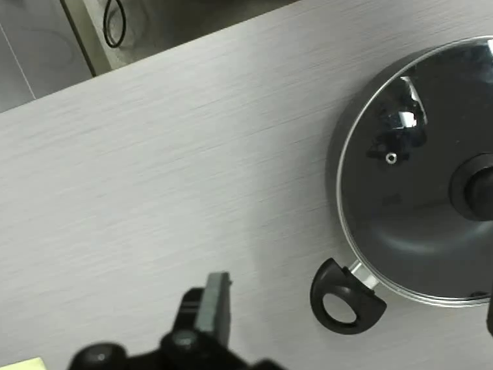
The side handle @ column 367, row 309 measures 83 mm across.
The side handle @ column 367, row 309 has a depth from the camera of 492 mm.
